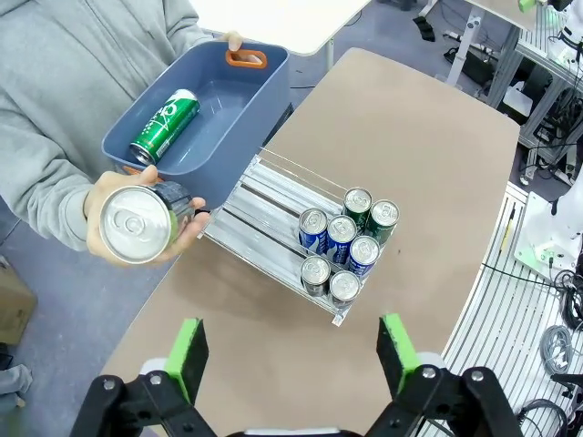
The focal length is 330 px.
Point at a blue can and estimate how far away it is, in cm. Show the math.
Pixel: (312, 218)
Edge pixels: (299, 231), (326, 231)
Size in pixels = 326 - 299 = 27 px
True size ≈ 4.7 cm
Depth = focal length · true size / size in pixels = 330 · 4.7 / 27 = 57.4 cm
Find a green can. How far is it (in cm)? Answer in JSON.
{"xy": [170, 118], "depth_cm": 50.1}
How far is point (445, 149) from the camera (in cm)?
77.7
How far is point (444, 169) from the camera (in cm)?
75.4
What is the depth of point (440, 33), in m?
2.32
